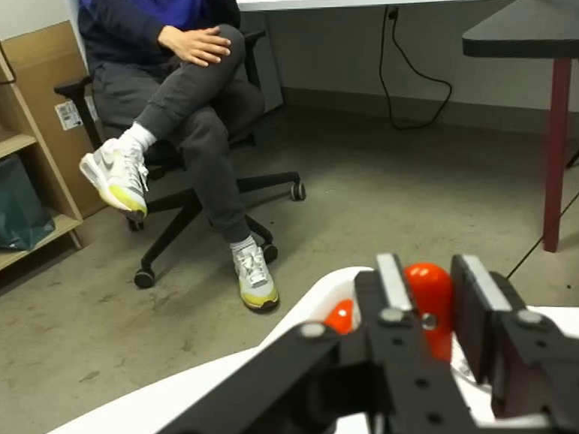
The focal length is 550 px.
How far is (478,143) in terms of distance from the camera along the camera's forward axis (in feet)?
7.661

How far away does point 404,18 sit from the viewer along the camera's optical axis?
2.482 meters

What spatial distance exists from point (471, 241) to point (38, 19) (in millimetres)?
1816

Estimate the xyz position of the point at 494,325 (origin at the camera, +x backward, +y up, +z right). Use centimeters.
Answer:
(-13.0, -2.6, 5.0)

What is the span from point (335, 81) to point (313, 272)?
1478 millimetres

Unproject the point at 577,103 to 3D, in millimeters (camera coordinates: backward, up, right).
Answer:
(-2233, 470, 1199)

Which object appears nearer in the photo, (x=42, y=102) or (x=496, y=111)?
(x=42, y=102)

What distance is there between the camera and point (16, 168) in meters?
2.014

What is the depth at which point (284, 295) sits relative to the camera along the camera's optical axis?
1702 mm

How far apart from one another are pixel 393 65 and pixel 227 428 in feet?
8.887

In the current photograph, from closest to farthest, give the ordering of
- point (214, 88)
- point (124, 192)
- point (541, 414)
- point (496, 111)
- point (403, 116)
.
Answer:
point (541, 414) → point (124, 192) → point (214, 88) → point (496, 111) → point (403, 116)

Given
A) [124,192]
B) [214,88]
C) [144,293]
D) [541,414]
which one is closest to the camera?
[541,414]

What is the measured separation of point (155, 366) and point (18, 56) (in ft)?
4.262

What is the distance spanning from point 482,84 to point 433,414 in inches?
99.67

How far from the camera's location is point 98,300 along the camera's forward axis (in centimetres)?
187.4

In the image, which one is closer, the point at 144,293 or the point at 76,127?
the point at 144,293

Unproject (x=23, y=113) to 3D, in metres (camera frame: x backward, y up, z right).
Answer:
(-1.987, 0.361, -0.920)

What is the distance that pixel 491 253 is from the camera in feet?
5.483

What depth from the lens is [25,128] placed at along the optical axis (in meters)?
2.040

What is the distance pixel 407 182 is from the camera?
217.6 cm

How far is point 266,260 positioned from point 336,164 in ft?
2.489

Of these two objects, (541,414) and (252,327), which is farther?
(252,327)

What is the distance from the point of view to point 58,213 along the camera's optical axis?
7.264ft
